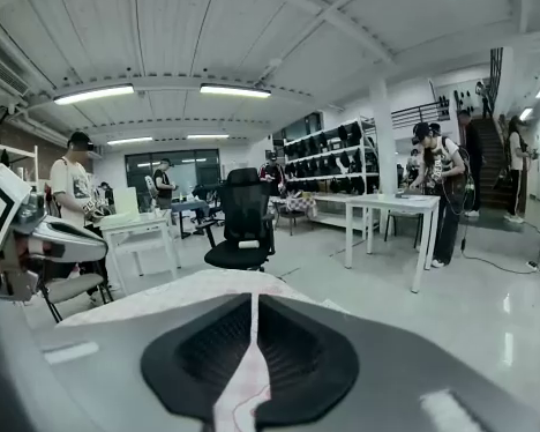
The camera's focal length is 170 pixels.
The camera's distance to the point at [375, 221] comes out to 3.1 m.
Of the point at [195, 83] and the cloth at [173, 291], the camera is farther from the point at [195, 83].
The z-distance from the camera to the point at [279, 243] is 2.8 m.
For the point at [397, 194] versus the point at [196, 135], closer to the camera is the point at [397, 194].
The z-distance from the camera to the point at [390, 193] is 2.6 m.
Straight-line distance, the point at [195, 83] to the cloth at [173, 291]: 3.1 m.
The point at [299, 158] appears at a camera distance of 3.6 m.
